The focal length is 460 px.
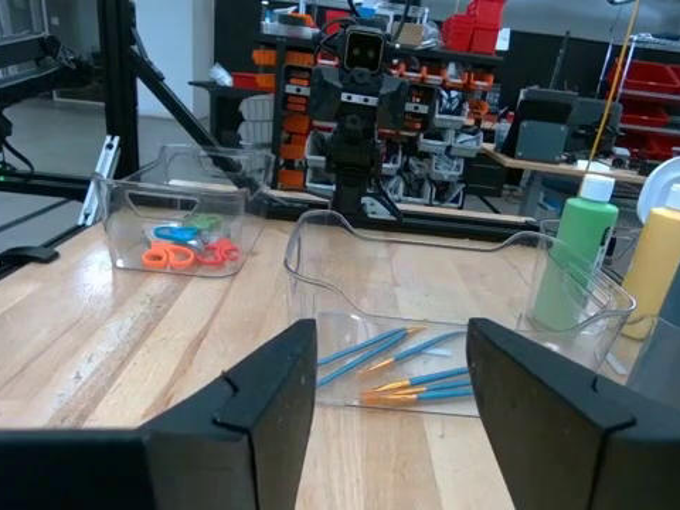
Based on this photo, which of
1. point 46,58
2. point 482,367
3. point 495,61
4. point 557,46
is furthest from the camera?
point 557,46

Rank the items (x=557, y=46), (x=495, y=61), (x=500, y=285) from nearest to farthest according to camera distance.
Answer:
(x=500, y=285), (x=495, y=61), (x=557, y=46)

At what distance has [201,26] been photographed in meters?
4.778

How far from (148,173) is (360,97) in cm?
32.9

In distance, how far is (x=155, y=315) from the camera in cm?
44.6

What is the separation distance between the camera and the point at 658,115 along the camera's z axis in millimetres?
4166

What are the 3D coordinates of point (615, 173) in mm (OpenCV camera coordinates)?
(1343, -397, 2192)

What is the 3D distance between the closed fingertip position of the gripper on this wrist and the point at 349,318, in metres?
0.218

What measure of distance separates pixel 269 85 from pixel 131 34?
7.184ft

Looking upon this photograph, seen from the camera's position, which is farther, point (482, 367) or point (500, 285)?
point (500, 285)

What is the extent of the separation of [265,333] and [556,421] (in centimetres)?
38.3

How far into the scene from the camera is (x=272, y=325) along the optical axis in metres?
0.451

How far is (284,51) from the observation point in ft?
8.133

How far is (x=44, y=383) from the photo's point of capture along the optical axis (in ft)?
1.117

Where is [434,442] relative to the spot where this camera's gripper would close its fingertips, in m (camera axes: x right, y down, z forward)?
(0.055, 0.115, 0.215)

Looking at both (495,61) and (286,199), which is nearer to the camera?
(286,199)

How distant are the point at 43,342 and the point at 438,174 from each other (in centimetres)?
213.8

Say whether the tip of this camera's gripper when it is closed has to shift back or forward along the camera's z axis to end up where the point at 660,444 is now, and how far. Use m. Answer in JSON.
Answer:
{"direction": "back", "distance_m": 0.060}

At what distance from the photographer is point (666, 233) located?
0.444 meters

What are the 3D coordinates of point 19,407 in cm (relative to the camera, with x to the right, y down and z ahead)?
(-22.2, 10.6, 31.6)

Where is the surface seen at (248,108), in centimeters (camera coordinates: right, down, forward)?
(-54.9, -88.2, 275.8)

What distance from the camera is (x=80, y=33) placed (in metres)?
4.739

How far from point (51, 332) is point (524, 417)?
434 millimetres

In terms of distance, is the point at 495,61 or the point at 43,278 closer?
the point at 43,278

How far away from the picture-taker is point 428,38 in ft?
7.201

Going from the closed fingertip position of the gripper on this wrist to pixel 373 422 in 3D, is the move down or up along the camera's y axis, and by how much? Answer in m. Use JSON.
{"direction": "down", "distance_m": 0.105}

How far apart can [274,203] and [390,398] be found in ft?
1.559
